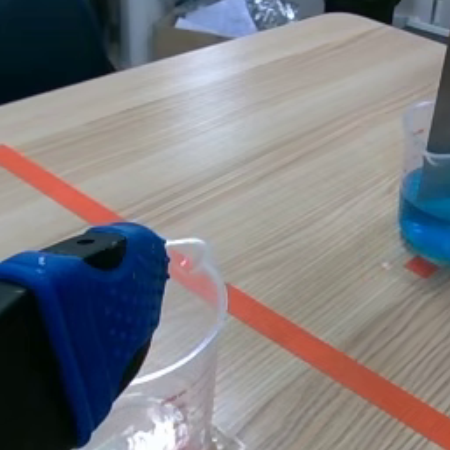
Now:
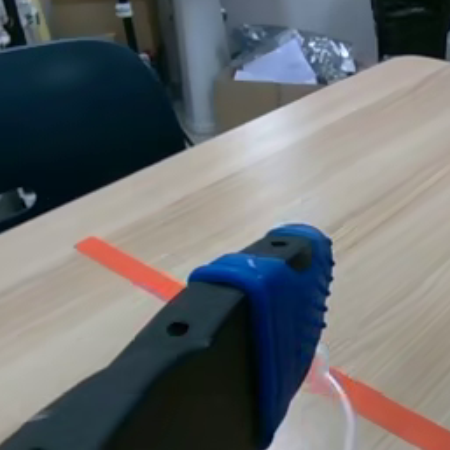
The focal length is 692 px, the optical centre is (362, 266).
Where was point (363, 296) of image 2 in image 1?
[266, 223]
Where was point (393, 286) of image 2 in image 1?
[296, 217]
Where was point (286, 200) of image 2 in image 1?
[203, 130]
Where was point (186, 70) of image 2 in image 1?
[125, 13]
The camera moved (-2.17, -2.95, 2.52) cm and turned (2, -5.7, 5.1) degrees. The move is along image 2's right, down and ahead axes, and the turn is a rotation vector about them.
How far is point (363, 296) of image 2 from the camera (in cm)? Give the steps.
In image 1: (266, 223)
Lens distortion: small
With the camera's turn undone = (266, 223) rotated by (-2, 5.7, -5.1) degrees = (333, 253)
Parallax in y = 253 - 296 = -43 px
Pixels from centre = 253 - 266 = -13 px
Depth = (focal length · move down - pixels from centre · move ahead) / parallax = (692 · (-2.95) - (-13) · 2.52) / (-43) = (-2041.4 - (-32.76)) / (-43) = -2008.64 / (-43) = 46.7 cm
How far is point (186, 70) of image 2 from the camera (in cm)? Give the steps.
In image 1: (125, 13)
Lens distortion: small
With the camera's turn undone = (125, 13) rotated by (-2, 5.7, -5.1) degrees = (182, 65)
Parallax in y = 65 - 70 = -5 px, too small to triangulate
Estimated depth ≈ 246.9 cm
